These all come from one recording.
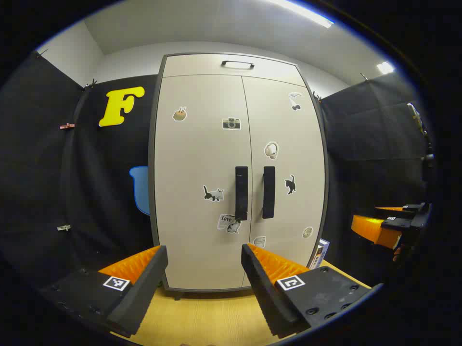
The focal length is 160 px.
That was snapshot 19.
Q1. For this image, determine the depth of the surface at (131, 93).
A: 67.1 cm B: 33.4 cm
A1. A

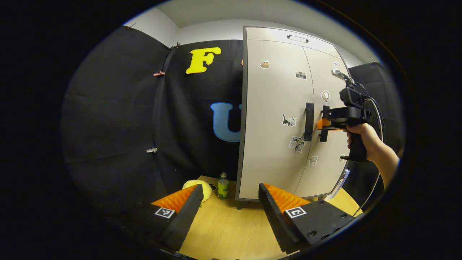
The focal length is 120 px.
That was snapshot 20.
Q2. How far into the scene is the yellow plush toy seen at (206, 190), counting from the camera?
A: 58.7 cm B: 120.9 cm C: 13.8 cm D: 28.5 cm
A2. A

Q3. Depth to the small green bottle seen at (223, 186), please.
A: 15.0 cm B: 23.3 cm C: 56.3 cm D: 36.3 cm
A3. C

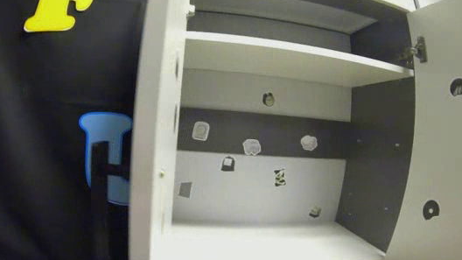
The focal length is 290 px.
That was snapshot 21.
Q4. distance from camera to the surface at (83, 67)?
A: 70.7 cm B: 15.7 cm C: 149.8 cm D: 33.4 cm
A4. A

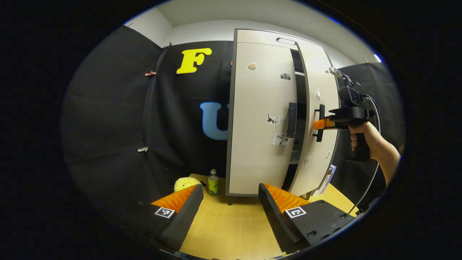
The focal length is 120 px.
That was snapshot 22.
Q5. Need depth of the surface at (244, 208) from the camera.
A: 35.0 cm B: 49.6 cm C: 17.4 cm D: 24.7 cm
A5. B

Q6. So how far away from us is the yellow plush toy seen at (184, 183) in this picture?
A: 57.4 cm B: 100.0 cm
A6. A

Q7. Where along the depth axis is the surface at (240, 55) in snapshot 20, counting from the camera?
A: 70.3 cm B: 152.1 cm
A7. A

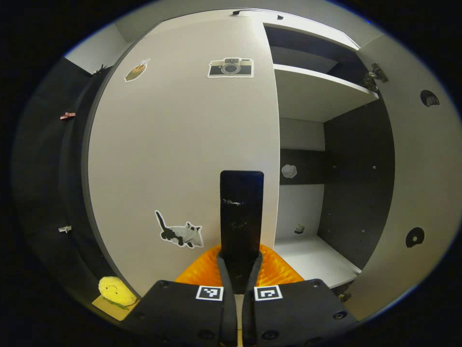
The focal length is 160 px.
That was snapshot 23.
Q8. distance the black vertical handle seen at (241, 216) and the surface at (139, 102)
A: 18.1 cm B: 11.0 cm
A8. A

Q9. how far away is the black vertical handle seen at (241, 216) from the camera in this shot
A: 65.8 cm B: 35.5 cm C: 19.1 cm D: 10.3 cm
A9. D

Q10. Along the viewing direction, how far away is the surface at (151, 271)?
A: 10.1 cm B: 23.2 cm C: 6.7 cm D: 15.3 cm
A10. D

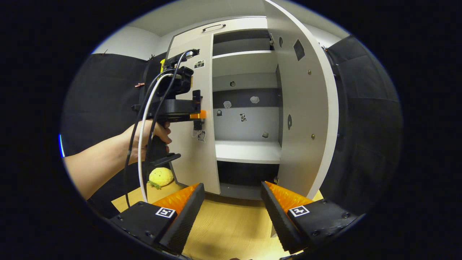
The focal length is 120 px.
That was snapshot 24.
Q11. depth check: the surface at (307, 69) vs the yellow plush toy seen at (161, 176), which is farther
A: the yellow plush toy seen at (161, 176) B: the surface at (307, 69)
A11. A

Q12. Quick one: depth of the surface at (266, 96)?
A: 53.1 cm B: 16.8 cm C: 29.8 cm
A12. A

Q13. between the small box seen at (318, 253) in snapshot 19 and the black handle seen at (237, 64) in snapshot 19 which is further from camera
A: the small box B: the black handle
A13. A

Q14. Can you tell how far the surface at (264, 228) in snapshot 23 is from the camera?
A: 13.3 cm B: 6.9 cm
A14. A

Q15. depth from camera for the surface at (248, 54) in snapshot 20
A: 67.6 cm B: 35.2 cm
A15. B

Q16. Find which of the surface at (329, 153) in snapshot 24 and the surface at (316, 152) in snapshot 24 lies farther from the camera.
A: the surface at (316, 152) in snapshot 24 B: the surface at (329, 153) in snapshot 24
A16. A

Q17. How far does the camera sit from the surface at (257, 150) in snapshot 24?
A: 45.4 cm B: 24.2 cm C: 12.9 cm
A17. A

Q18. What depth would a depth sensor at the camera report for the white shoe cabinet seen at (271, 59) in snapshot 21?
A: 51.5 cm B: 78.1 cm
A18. A

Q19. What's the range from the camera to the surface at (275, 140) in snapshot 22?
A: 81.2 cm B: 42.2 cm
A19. B

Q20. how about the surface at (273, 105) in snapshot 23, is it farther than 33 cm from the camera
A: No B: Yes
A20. A

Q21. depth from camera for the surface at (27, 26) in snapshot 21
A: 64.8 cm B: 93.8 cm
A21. A

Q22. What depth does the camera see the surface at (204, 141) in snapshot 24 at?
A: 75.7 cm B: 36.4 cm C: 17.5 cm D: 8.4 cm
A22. B

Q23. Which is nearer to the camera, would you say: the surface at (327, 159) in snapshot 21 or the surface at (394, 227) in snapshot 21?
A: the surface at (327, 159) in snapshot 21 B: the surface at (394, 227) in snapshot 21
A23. B

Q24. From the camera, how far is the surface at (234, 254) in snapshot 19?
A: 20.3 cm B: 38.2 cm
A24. B

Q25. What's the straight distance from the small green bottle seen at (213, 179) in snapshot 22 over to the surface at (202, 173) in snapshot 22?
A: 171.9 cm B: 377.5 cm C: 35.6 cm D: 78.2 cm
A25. C

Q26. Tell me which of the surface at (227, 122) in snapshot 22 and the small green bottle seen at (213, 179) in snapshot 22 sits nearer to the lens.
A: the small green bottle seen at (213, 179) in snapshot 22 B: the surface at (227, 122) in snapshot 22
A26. A

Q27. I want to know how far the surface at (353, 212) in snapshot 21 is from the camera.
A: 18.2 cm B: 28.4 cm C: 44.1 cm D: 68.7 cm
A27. D

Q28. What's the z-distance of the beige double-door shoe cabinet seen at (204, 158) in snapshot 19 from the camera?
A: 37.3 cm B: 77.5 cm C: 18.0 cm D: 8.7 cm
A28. A

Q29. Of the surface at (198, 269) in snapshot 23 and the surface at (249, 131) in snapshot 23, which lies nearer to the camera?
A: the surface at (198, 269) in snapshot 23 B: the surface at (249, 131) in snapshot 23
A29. A

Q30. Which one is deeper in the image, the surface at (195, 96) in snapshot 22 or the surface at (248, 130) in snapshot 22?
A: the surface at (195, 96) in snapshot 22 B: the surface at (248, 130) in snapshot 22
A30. A

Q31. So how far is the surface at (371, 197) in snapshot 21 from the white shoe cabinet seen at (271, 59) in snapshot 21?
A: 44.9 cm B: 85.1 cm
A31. A

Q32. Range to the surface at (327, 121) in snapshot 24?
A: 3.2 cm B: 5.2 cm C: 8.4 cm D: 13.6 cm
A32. C

